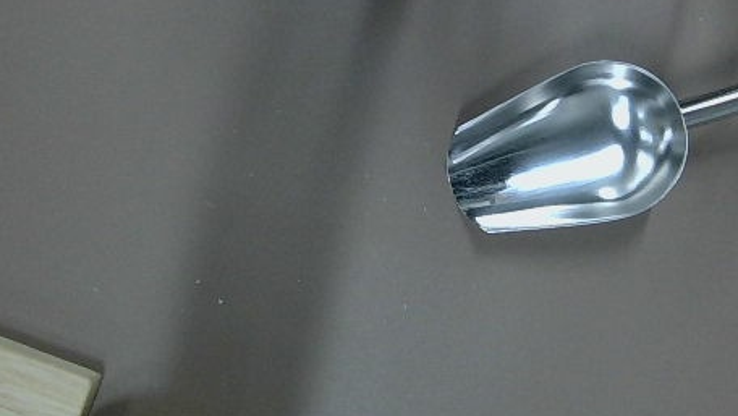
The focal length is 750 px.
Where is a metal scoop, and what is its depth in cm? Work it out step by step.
Location: (567, 151)
Edges: (634, 65), (650, 210)
Size in the image = √((650 - 634)² + (210 - 65)²) = 146 px
Real size ≈ 8.9 cm
Depth = focal length · real size / size in the image = 750 · 8.9 / 146 = 45.7 cm
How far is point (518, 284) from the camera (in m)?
0.48
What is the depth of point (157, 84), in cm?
49.0
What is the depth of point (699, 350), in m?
0.48
